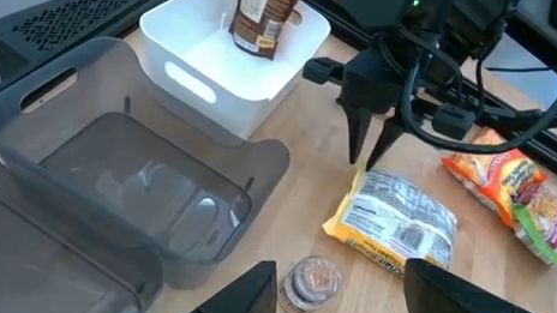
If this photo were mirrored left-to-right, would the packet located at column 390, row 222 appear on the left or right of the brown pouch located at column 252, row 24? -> Left.
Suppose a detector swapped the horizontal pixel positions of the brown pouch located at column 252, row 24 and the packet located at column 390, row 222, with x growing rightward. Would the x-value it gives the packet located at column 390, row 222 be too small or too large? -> Too small.
